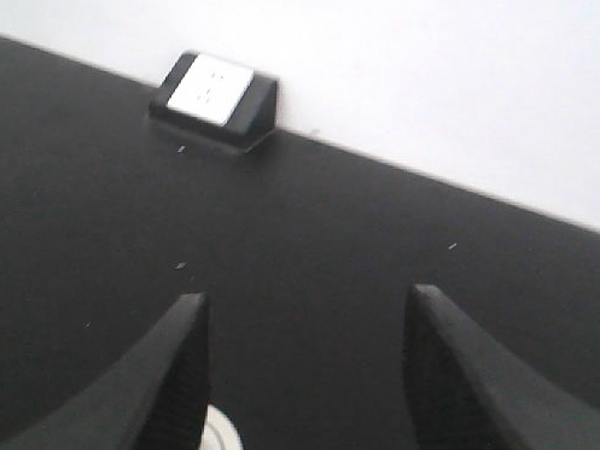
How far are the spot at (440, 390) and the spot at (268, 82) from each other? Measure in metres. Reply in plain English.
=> Around 0.702 metres.
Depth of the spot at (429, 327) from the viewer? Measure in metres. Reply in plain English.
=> The camera is 0.106 metres from the spot at (429, 327).
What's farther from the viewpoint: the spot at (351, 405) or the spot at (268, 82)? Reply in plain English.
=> My answer is the spot at (268, 82).
